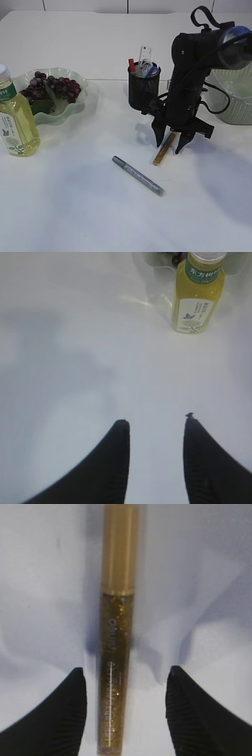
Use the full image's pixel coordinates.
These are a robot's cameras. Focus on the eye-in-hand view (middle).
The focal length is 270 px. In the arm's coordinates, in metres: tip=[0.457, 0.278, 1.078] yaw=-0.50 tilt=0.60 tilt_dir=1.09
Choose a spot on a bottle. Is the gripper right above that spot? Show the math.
Bottle: at (197, 295)
Going straight down, the gripper lands at: (155, 433)
Offset right in the picture ≈ 0.051 m
Offset up in the picture ≈ 0.169 m
Picture right, in the arm's axes = (cos(yaw), sin(yaw)) = (cos(-0.50), sin(-0.50)) = (0.878, -0.479)
Picture up, in the arm's axes = (-sin(yaw), cos(yaw)) = (0.479, 0.878)
Move = offset right · picture right + offset up · picture up = 0.051 · (0.878, -0.479) + 0.169 · (0.479, 0.878) = (0.126, 0.124) m
New position = tip + move = (0.457, 0.278) + (0.126, 0.124) = (0.583, 0.402) m
Distance to move = √(0.126² + 0.124²) = 0.177 m
Lined up (within 0.02 m)? 0.177 ≥ 0.02, so no
